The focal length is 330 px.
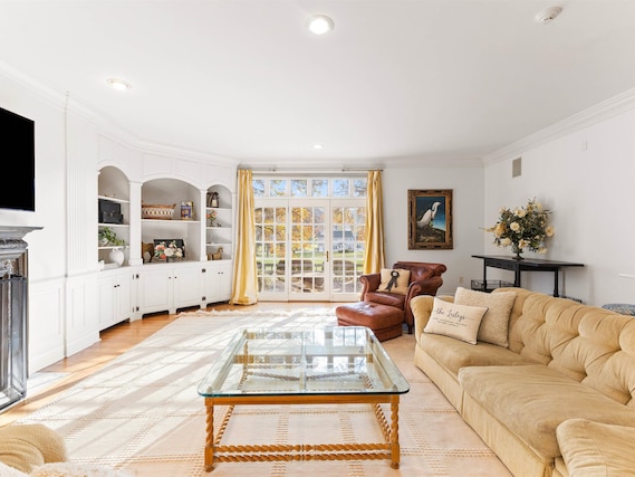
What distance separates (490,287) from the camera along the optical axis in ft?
17.1

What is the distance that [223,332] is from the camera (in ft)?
14.0

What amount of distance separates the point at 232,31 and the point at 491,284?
4999 mm

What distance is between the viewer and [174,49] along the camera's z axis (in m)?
2.45

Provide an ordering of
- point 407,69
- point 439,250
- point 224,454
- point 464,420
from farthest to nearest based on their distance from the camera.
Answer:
point 439,250, point 407,69, point 464,420, point 224,454

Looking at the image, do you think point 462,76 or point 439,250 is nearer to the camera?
point 462,76

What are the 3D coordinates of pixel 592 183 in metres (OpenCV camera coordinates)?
(3.18, -0.64, 3.90)

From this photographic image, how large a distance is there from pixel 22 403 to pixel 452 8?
4.13 m

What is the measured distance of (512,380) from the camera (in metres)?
1.95

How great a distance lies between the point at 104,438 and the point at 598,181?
524 centimetres

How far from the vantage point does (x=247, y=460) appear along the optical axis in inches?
70.6

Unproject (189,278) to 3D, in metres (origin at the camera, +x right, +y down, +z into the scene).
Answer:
(-2.16, 0.67, 5.43)

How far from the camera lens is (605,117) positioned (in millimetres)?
3690

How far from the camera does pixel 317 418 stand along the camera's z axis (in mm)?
2325

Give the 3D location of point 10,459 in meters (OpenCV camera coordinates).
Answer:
(-1.00, 0.72, 1.04)

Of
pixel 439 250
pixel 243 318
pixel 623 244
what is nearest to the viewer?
pixel 623 244

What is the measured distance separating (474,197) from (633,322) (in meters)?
4.69

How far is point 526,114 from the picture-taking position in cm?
392

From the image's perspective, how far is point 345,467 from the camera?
1.84 metres

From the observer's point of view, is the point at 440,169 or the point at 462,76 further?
the point at 440,169

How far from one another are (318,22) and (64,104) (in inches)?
112

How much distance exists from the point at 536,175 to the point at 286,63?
13.5 feet

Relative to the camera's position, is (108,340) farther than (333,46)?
Yes
